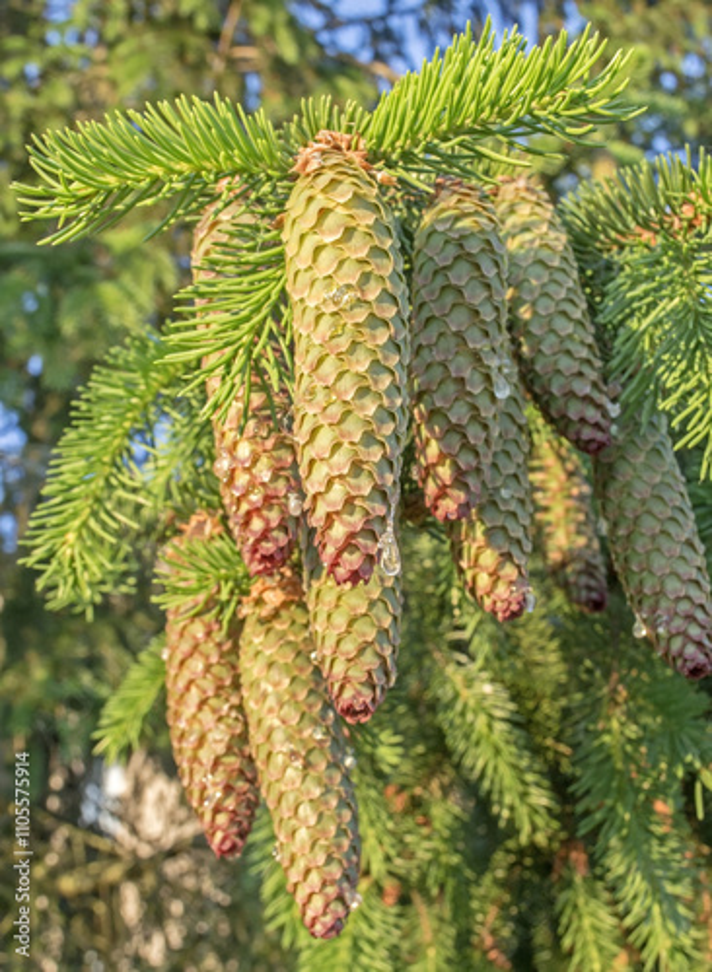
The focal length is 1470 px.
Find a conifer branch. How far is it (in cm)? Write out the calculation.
Position in the image: (395, 133)
Opposite edges: (22, 191), (623, 74)
Apparent span = √((623 - 22)² + (191 - 74)²) = 612 px
True span ≈ 16.9 cm
Distance from the camera = focal length · true span / apparent span = 1470 · 16.9 / 612 = 40.6 cm
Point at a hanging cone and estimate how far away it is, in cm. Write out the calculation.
Position in the image: (347, 350)
Opposite edges: (335, 133), (355, 580)
Apparent span = √((355 - 335)² + (580 - 133)²) = 447 px
True span ≈ 11.5 cm
Distance from the camera = focal length · true span / apparent span = 1470 · 11.5 / 447 = 37.8 cm
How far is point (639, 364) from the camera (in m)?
0.469
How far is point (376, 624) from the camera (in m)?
0.383
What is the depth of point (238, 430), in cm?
41.7
